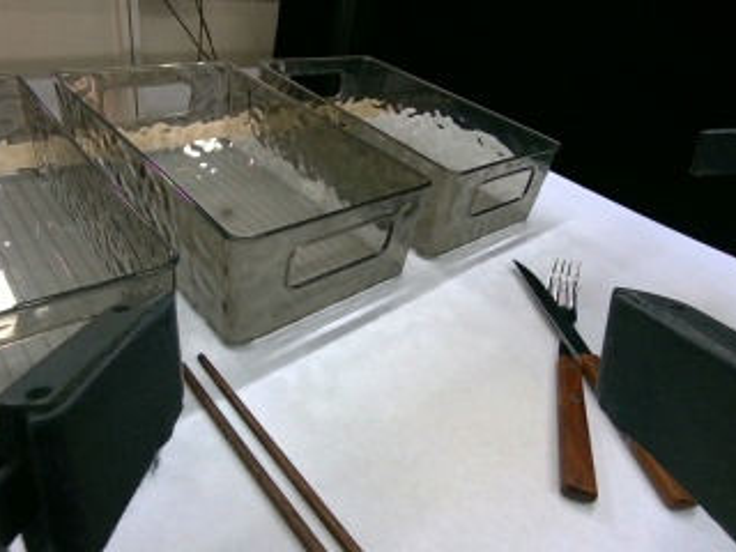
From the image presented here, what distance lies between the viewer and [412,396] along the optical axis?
279 millimetres

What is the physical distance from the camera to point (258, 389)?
0.860ft

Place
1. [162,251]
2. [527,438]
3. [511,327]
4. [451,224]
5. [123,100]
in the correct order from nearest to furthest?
[162,251]
[527,438]
[511,327]
[451,224]
[123,100]

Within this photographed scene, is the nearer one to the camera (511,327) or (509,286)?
(511,327)

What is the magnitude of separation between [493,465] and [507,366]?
0.076m

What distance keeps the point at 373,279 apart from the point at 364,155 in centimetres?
9.4

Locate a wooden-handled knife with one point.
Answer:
(589, 371)

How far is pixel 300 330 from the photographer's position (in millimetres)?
304

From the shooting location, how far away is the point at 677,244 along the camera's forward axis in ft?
1.657

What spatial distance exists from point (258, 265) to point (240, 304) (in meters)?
0.025

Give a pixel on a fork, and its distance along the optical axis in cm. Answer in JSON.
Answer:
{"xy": [564, 279], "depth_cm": 40.9}

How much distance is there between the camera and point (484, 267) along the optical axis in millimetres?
402

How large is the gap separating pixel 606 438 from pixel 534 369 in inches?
2.17

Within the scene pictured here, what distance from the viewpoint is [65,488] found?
0.194 ft

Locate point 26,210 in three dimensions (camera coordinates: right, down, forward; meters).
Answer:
(-0.245, -0.047, 0.345)

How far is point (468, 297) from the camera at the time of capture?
0.365 metres

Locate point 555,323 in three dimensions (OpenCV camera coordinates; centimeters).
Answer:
(12.8, 3.2, 34.6)

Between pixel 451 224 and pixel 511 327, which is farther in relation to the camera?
pixel 451 224

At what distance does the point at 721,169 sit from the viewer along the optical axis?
0.285m
